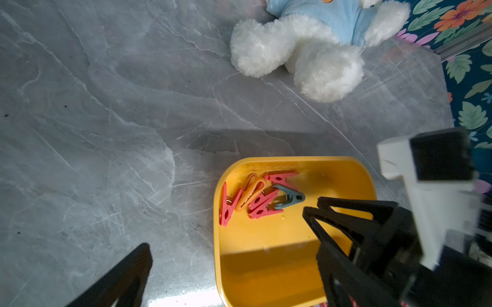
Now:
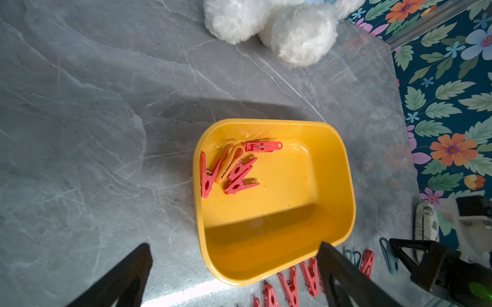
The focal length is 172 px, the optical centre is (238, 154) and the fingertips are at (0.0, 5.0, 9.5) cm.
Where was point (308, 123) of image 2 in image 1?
[332, 158]
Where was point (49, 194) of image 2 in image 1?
[98, 217]
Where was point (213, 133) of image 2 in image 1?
[235, 168]
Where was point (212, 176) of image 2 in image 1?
[232, 205]
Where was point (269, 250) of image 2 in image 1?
[284, 285]
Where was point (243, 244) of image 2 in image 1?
[258, 274]
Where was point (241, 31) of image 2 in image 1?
[264, 67]
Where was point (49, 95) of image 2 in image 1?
[102, 134]
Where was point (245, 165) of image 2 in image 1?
[266, 195]
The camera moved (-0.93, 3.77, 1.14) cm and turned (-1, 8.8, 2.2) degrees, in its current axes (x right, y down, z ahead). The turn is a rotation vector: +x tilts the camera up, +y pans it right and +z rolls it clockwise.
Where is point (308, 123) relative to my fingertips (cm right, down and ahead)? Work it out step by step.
Match in image 1: (332, 158)
Lens distortion: small, but non-square pixels can throw off triangulation
Depth by eye ≈ 24.4 cm
Right of the camera ≈ 10.0 cm
Down from the camera ≈ -4.1 cm
From the fingertips = (right, down, depth) − fingertips = (10.0, -4.1, 24.4) − (0.0, 5.0, 9.5) = (10.0, -9.1, 14.9) cm
Is that point where the fingertips would close? no
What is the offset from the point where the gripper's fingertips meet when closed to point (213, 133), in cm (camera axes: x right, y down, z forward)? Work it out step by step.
Match in image 1: (235, 168)
Lens distortion: small
Without the rotation = (235, 168) rotated by (1, -8.8, -2.2) degrees = (209, 166)
Parallax in y = 166 − 133 = 33 px
Pixels from centre = 166 − 154 = 12 px
Depth = (focal length × move down − pixels from centre × move ahead) ÷ parallax = (172 × 3.77 − 12 × 1.14) ÷ 33 = (648.44 − 13.68) ÷ 33 = 634.76 ÷ 33 = 19.2 cm
Right of the camera = (x − centre x) × depth ÷ focal length = (213 − 238) × 19.2 ÷ 172 = -2.8 cm
Down from the camera = (y − centre y) × depth ÷ focal length = (133 − 154) × 19.2 ÷ 172 = -2.3 cm
From the fingertips = (right, down, depth) − fingertips = (-2.8, -2.3, 19.2) − (0.0, 5.0, 9.5) = (-2.8, -7.3, 9.7) cm
Is that point where the fingertips would close? no
